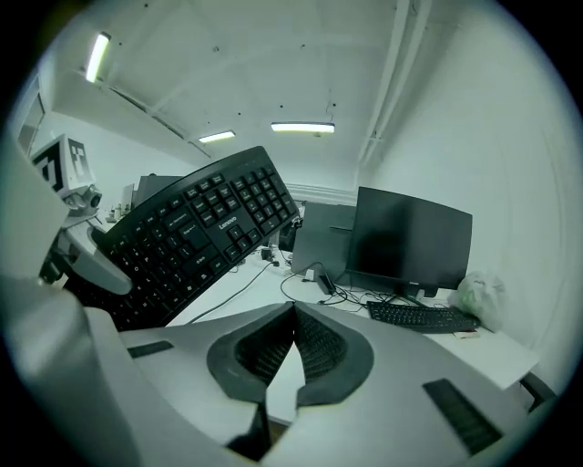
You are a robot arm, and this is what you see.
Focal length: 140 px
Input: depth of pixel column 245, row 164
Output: 0.194 m.
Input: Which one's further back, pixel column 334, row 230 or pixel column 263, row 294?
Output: Pixel column 334, row 230.
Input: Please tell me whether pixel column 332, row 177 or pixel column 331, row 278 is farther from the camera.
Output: Pixel column 332, row 177.
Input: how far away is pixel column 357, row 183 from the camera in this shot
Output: 3.098 m.
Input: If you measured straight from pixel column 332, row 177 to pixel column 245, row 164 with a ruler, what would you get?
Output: 3.450 m.
